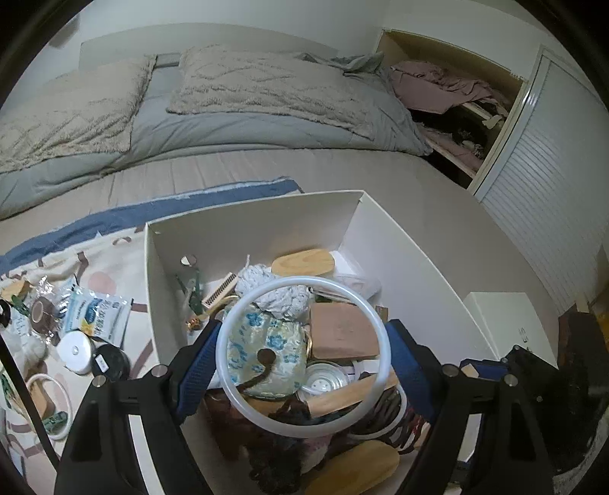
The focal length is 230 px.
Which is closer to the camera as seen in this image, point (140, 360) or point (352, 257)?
point (140, 360)

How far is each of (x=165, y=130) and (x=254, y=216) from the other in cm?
45.4

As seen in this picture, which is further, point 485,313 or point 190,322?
point 485,313

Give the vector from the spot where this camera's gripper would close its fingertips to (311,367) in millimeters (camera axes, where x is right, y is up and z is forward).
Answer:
(9, -69, 82)

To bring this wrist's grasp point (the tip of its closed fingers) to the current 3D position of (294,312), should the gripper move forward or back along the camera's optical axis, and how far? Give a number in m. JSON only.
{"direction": "forward", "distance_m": 0.110}

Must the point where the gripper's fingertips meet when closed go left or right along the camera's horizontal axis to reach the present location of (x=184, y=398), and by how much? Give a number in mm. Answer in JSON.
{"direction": "left", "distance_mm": 39}

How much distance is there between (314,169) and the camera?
57.8 centimetres

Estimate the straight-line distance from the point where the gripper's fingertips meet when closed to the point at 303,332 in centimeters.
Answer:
11.6

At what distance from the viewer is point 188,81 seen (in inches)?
17.82

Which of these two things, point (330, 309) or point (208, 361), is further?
point (330, 309)

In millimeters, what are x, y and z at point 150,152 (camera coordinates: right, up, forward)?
(-384, 276, 454)

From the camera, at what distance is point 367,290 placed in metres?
0.27

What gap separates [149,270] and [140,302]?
118mm

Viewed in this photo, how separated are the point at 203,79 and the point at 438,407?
0.75 metres

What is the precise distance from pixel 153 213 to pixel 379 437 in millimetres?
429

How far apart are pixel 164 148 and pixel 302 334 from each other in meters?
0.56

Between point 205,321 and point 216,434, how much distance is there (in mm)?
111

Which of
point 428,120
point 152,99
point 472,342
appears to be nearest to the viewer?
point 472,342

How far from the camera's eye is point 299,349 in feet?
0.72

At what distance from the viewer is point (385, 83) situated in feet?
2.90

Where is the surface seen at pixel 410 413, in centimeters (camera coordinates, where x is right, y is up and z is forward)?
(10.8, -15.2, 17.8)

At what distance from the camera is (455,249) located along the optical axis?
498 mm

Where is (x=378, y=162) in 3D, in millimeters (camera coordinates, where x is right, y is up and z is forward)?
(258, 334, 716)

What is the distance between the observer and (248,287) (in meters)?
0.23

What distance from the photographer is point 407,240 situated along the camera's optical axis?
0.25 m

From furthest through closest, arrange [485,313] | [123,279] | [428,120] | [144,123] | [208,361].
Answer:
[428,120] > [144,123] > [485,313] > [123,279] > [208,361]

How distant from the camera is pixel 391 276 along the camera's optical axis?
0.28m
